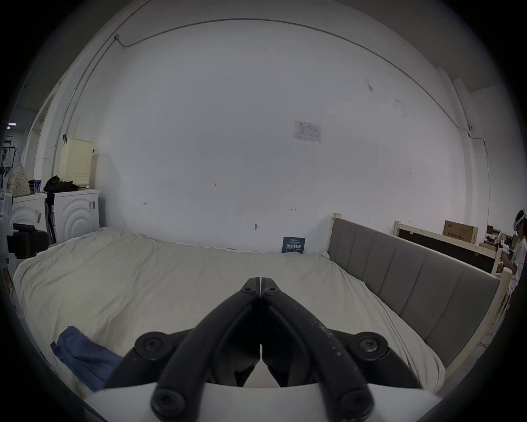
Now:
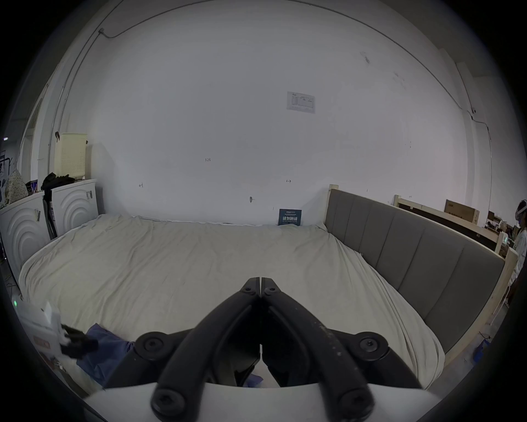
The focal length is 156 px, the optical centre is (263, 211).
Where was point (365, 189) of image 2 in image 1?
[367, 216]
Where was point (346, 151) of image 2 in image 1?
[349, 180]
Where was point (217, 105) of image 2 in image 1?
[226, 131]
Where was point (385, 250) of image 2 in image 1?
[387, 278]
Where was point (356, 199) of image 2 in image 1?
[360, 229]
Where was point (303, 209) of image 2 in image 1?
[306, 237]
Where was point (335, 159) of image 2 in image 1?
[338, 188]
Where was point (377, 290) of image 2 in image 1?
[379, 316]
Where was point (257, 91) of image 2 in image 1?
[265, 119]
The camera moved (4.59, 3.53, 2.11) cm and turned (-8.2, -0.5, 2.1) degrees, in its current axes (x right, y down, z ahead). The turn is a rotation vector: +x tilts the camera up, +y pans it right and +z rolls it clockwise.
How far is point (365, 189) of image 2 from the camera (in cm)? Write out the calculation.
Same point in image 1: (367, 216)
Lens distortion: too large to triangulate
Depth ~ 118.1 cm
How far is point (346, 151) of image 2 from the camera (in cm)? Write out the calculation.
Same point in image 1: (349, 180)
Lens distortion: too large to triangulate
Depth ~ 109.7 cm
